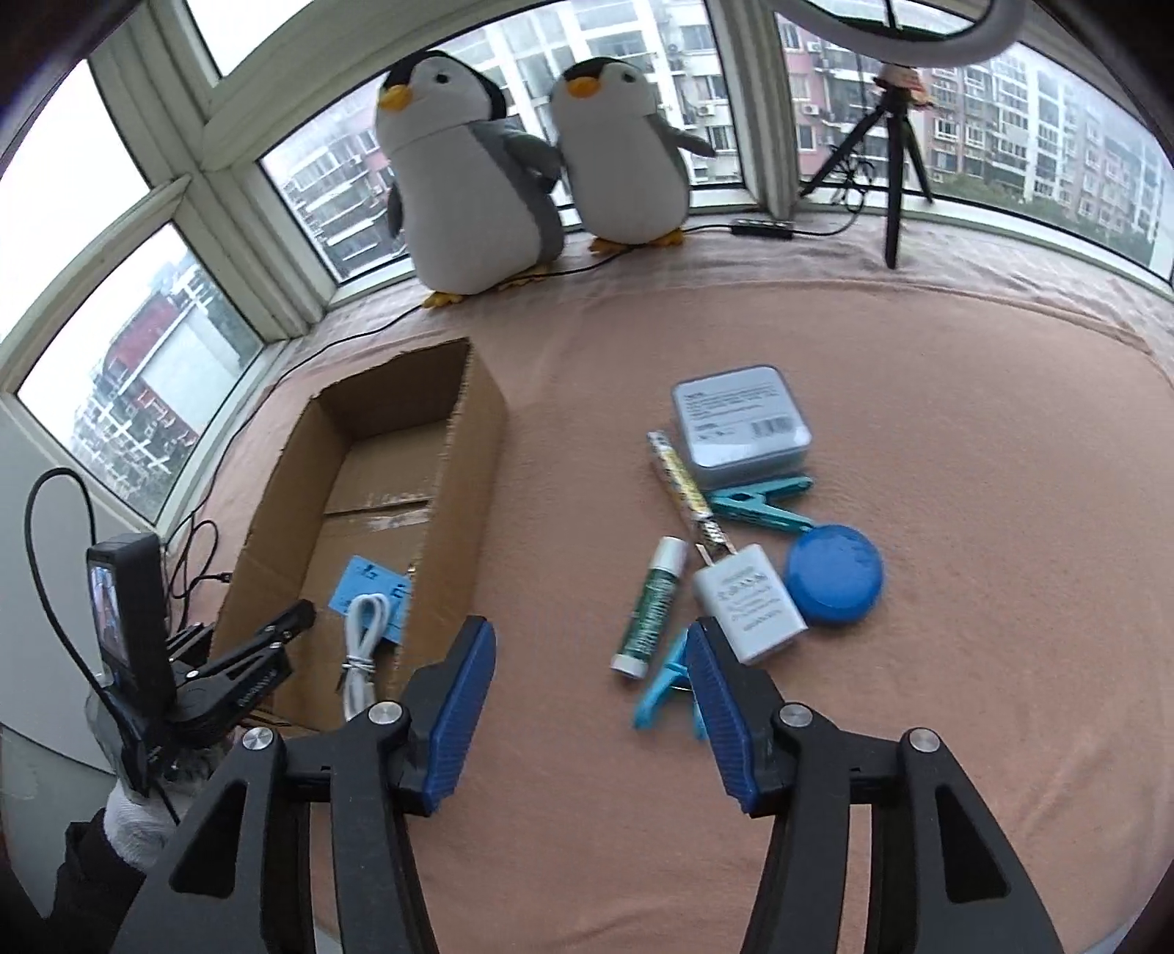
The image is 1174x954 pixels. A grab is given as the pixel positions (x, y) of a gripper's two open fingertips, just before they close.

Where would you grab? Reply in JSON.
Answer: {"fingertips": [[592, 602], [722, 614]]}

